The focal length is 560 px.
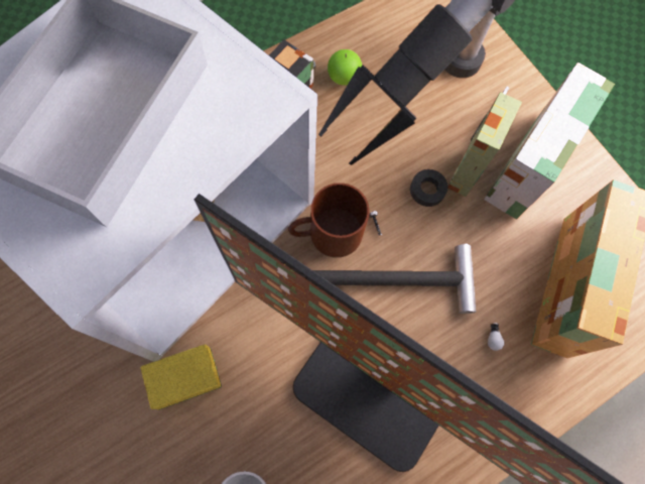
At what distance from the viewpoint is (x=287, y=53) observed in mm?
948

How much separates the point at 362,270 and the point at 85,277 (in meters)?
0.45

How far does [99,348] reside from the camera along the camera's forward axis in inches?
34.17

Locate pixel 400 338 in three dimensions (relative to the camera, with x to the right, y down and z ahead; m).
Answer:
(0.068, 0.083, 0.479)

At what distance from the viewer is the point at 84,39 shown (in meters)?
0.65

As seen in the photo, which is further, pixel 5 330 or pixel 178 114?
pixel 5 330

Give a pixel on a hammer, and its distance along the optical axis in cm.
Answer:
(416,278), 89.0 cm

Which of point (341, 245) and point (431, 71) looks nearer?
point (431, 71)

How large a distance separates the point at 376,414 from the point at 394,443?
0.157ft

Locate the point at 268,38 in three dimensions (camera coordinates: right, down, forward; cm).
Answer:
(-20.8, -78.5, 215.2)

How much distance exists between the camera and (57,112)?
625 millimetres

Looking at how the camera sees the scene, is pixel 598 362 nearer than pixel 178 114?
No

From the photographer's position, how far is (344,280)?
2.912 ft

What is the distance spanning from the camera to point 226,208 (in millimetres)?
932

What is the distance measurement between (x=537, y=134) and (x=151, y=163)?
559mm

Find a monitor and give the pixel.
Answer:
[392,368]

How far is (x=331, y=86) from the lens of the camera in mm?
1026

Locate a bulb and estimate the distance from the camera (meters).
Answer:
[495, 338], 0.865 meters

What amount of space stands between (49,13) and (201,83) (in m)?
0.21

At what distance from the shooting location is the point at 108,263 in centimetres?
57.6
